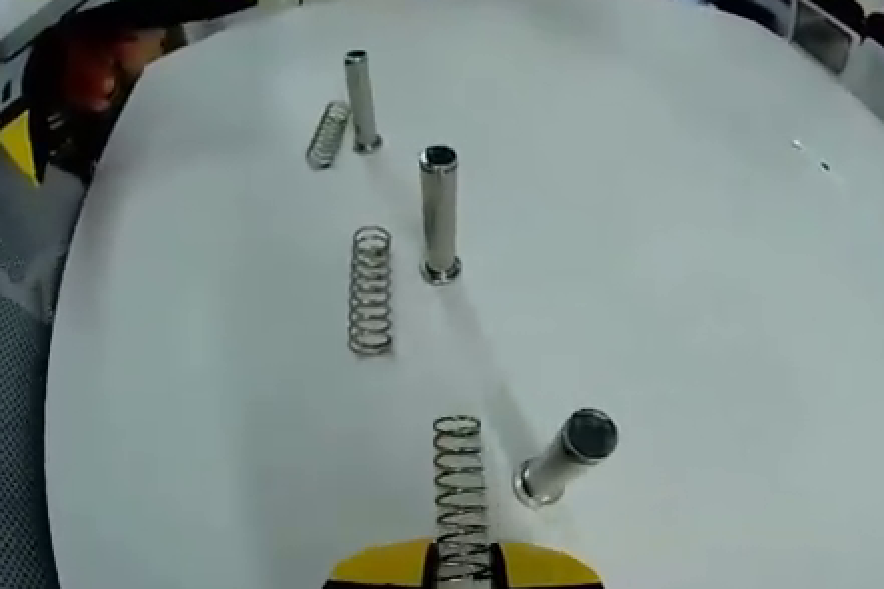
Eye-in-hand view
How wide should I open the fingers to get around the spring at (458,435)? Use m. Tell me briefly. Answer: Around 0.016 m across.
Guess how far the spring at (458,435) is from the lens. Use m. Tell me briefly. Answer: About 0.141 m.
